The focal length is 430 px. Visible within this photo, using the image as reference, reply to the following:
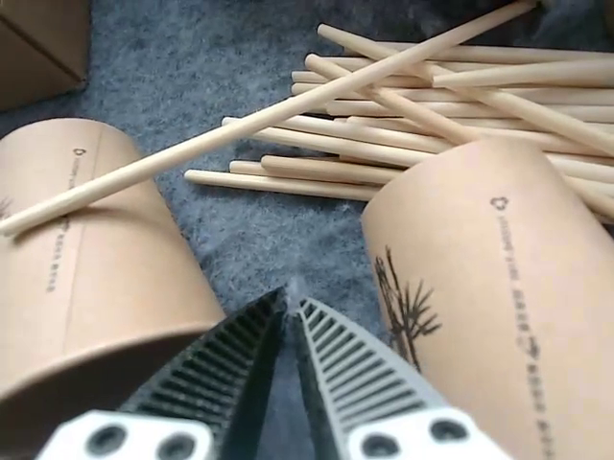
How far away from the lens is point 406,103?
14.9cm

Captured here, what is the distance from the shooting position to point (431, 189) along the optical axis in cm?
10.1

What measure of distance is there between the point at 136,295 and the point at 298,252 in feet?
0.220

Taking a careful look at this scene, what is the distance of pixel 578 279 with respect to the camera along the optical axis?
85 mm

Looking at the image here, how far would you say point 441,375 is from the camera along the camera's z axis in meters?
0.087

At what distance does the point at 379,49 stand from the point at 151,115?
0.104 m

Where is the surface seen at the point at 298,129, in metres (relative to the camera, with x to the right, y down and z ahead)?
(-0.003, -0.037, 0.161)

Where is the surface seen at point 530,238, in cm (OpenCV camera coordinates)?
(4.6, 0.2, 9.0)

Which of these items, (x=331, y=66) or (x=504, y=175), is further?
(x=331, y=66)

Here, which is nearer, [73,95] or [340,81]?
[340,81]

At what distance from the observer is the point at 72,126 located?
0.496 feet

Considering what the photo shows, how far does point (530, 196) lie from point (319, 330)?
0.058 meters

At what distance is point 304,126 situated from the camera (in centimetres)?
15.9

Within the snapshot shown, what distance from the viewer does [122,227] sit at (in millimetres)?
122

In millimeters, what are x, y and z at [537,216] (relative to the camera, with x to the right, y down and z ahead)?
(49, -3, 93)

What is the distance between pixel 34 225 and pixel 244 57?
0.114m

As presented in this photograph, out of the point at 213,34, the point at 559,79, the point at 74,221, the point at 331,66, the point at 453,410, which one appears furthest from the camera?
the point at 213,34

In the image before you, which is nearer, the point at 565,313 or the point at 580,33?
the point at 565,313

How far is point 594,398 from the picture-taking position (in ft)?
0.243

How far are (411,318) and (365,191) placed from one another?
0.230ft

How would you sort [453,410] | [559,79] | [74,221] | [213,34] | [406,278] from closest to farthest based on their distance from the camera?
[453,410] < [406,278] < [74,221] < [559,79] < [213,34]

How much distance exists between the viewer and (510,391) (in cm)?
7.9

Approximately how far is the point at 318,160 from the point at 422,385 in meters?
0.095
